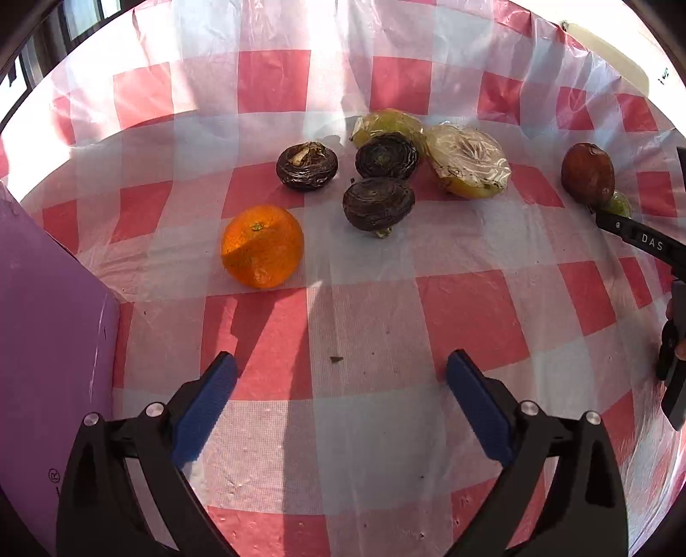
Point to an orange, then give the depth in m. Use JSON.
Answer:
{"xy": [263, 246], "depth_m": 0.111}

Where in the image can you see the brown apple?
(588, 174)

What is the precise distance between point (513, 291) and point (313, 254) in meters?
0.118

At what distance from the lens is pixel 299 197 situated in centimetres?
16.4

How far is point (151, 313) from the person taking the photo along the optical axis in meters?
0.126

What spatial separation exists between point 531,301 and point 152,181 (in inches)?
11.66

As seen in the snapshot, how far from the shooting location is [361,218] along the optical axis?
5.20 inches

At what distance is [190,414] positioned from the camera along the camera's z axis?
6.6cm

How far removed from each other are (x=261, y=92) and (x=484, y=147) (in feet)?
0.561

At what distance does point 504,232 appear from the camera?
15.1cm

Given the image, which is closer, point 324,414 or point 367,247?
point 324,414

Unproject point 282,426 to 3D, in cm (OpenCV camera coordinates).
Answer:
(-2.6, 6.3, 10.1)

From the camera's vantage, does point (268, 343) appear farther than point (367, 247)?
No

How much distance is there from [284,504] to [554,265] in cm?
21.2

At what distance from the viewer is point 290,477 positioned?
0.090m

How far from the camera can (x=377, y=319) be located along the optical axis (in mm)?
125

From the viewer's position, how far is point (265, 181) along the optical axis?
0.173m

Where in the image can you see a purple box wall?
(47, 369)

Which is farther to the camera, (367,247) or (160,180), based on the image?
(160,180)

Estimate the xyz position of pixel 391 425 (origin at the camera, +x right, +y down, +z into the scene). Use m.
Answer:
(0.021, 0.062, 0.102)
